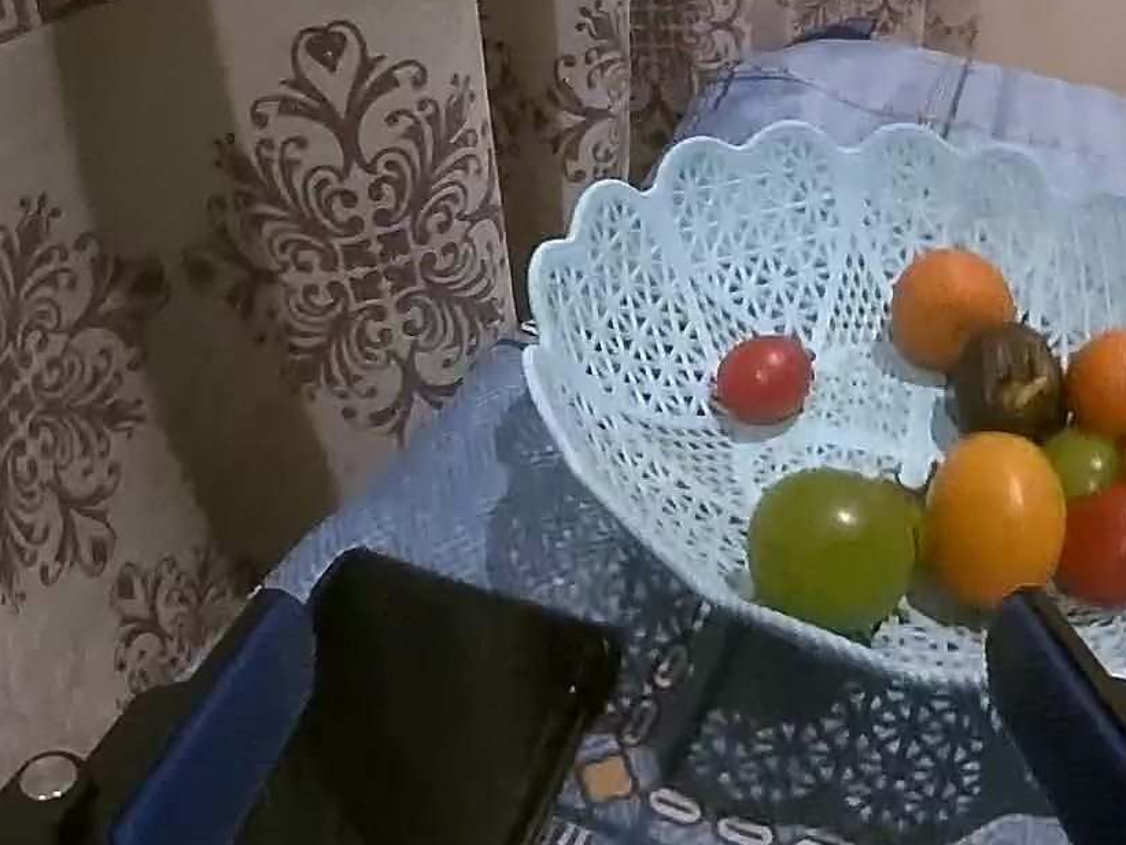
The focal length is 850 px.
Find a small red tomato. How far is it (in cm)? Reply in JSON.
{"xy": [761, 379], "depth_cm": 23.4}
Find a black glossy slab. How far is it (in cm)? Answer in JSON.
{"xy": [377, 836], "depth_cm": 14.7}
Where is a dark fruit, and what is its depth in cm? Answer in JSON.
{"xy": [1008, 379], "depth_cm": 21.7}
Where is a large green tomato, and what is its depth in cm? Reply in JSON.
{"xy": [830, 548], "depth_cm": 15.4}
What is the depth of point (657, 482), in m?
0.206
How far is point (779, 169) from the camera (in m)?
0.279
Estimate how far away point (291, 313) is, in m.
0.251
